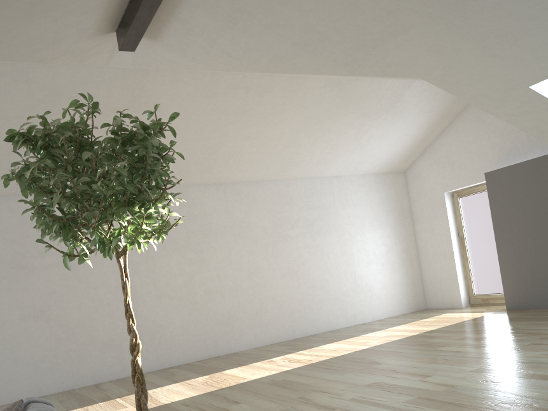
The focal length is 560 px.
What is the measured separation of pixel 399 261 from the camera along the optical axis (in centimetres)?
1081

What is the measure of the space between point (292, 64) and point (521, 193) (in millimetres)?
4649

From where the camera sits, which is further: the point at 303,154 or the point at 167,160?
the point at 303,154

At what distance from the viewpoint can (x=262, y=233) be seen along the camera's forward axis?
9.63m

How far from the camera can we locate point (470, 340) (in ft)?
21.3

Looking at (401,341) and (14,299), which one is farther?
(14,299)

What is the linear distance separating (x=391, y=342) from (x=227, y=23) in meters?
4.46

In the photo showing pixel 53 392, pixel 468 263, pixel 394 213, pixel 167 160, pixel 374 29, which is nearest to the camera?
pixel 167 160

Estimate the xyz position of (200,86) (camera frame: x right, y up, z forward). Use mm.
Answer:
(-905, 1465, 7276)

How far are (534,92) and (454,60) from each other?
2.95 feet

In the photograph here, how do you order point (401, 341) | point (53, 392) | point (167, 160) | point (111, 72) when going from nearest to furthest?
point (167, 160) → point (111, 72) → point (401, 341) → point (53, 392)

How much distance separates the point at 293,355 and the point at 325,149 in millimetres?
3596

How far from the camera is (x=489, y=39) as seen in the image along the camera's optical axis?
4688mm

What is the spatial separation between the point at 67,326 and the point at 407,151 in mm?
6493

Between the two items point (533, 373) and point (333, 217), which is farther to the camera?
point (333, 217)

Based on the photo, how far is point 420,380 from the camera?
4830 millimetres

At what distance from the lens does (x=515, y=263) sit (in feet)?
28.1

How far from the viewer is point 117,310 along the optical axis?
8365 millimetres

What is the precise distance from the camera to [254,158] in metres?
9.10

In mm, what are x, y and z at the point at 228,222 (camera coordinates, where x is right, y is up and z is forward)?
(-750, -283, 9388)

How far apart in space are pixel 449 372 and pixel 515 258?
4.26m

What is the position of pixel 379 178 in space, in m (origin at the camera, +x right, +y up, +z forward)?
(2.05, 0.52, 10.94)

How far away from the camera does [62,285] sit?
812 centimetres
